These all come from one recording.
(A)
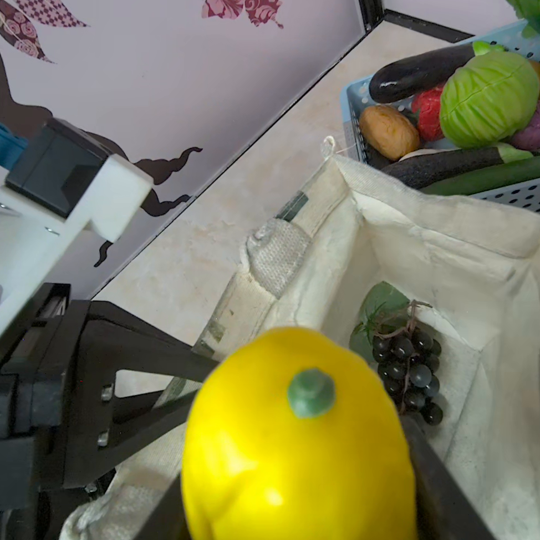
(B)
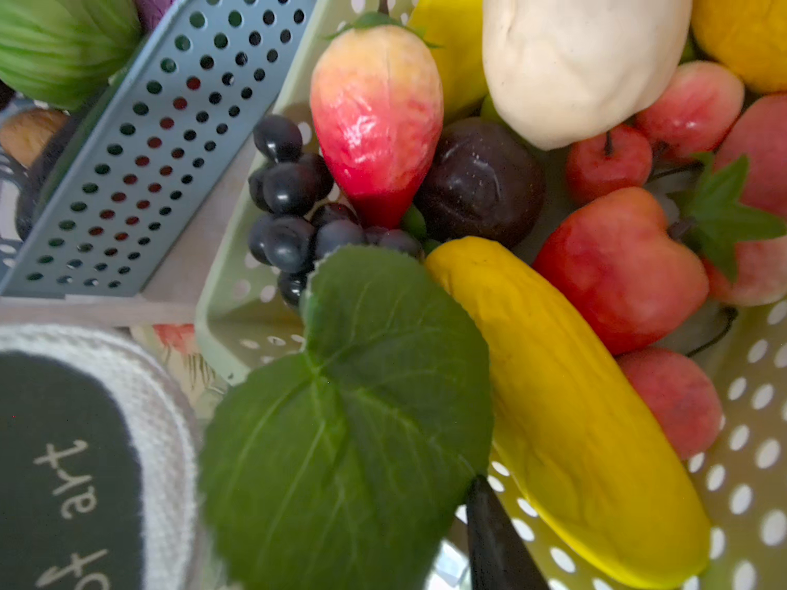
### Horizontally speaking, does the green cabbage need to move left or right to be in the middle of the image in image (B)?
right

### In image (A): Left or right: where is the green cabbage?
right

